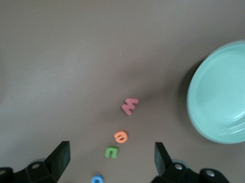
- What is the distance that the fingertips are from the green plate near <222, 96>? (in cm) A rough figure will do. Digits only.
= 26
